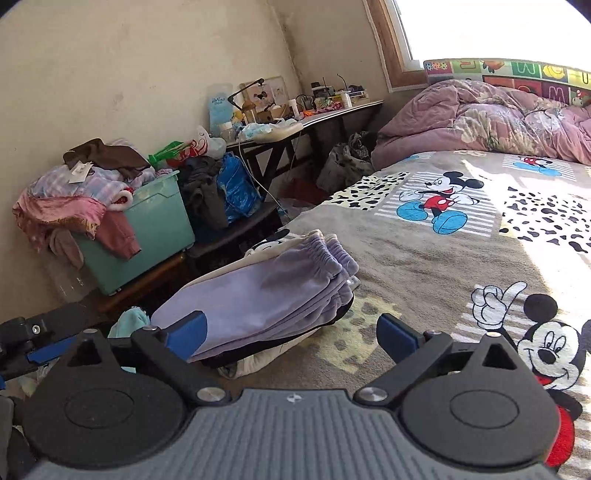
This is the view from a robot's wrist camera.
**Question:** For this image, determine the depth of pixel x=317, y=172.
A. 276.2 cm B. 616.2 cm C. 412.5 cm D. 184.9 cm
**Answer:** D.

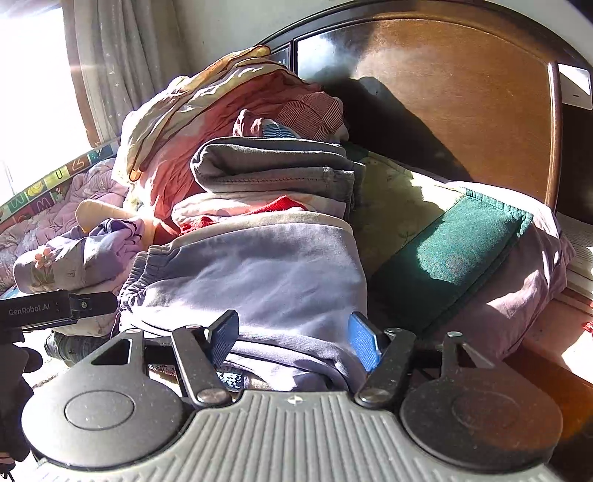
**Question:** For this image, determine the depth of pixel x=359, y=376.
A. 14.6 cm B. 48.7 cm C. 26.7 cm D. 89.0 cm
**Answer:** A.

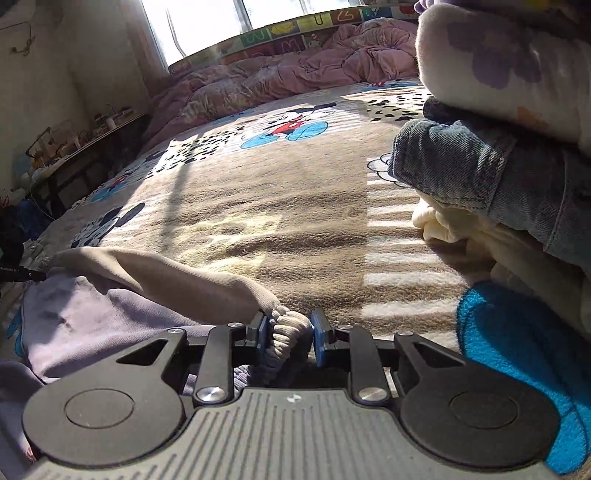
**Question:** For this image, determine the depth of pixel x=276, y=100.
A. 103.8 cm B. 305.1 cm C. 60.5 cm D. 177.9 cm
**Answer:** A.

